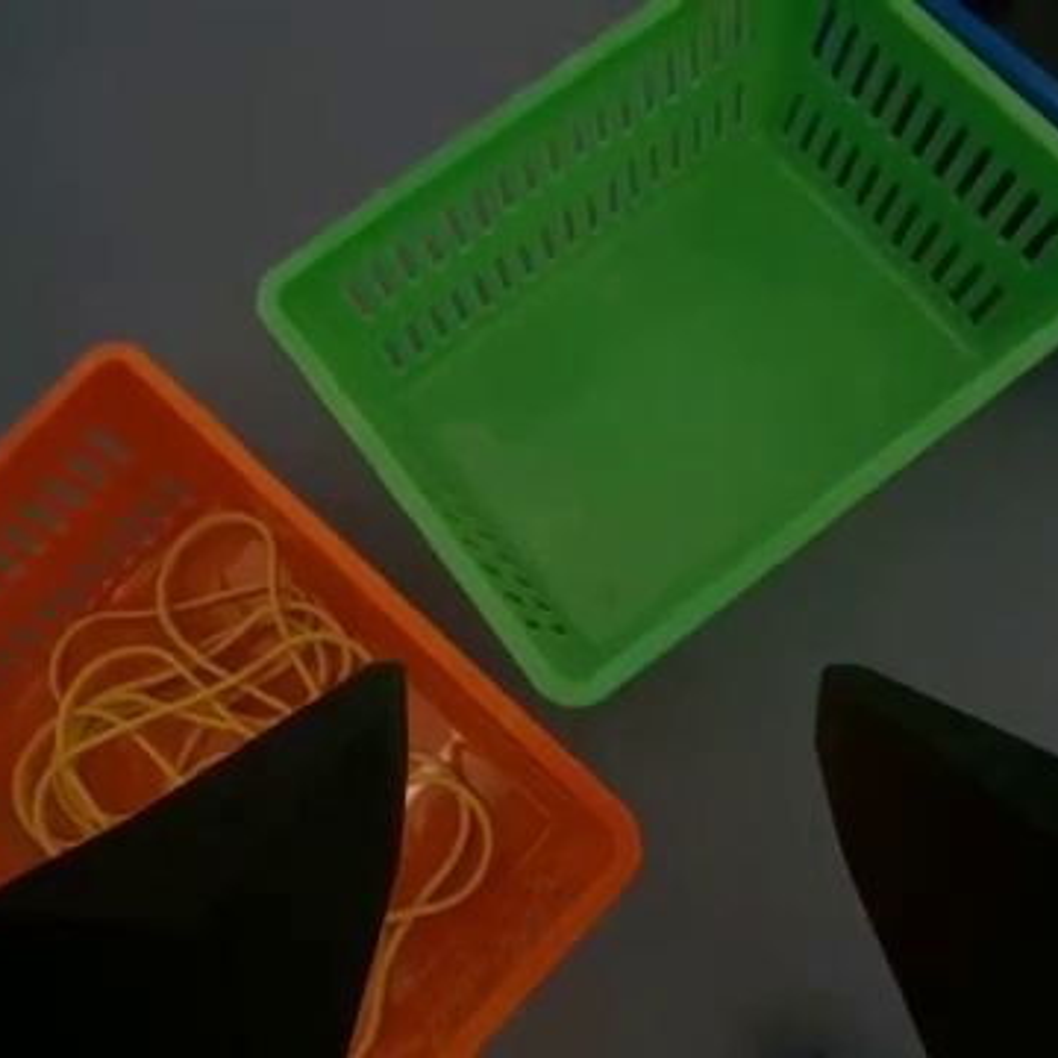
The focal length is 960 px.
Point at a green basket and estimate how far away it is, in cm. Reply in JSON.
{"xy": [756, 245], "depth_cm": 25.5}
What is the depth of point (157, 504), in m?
0.236
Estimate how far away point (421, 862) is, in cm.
22.4
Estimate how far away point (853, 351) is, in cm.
24.5
